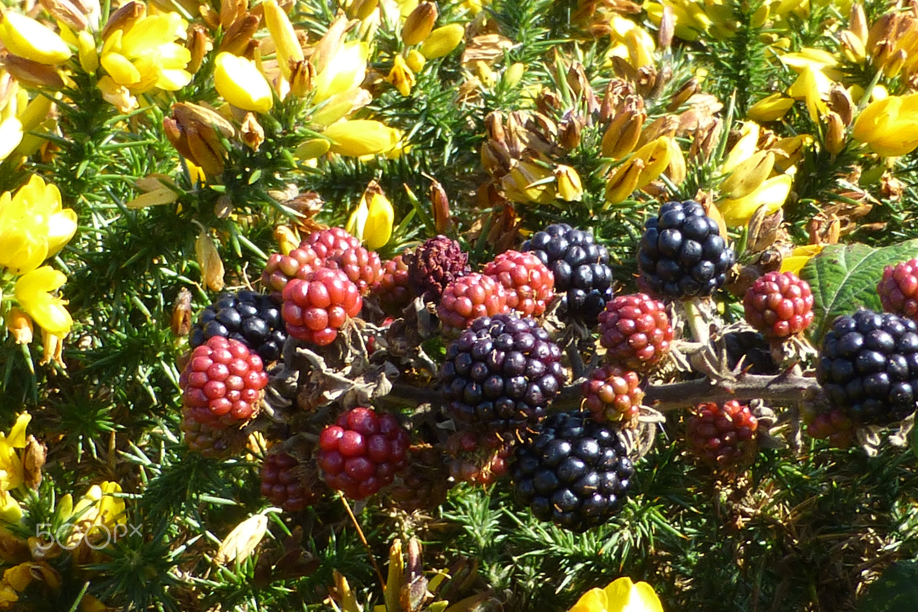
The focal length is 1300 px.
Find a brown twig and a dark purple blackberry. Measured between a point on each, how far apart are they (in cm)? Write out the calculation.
Brown twig: at (671, 392), depth ~ 20.1 cm
Dark purple blackberry: at (501, 373), depth ~ 18.6 cm
Gap across the image ~ 2.7 cm
Depth gap = 20.1 - 18.6 = 1.5 cm
Total distance = sqrt(gap across the image**2 + depth gap**2) = sqrt(2.7**2 + 1.5**2) = 3.1 cm
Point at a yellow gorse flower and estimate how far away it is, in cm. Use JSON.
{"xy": [144, 54], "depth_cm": 22.5}
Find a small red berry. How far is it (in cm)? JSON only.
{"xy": [362, 452], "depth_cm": 19.1}
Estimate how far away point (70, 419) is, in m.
0.254
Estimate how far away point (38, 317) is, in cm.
21.5
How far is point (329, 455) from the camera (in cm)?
19.3
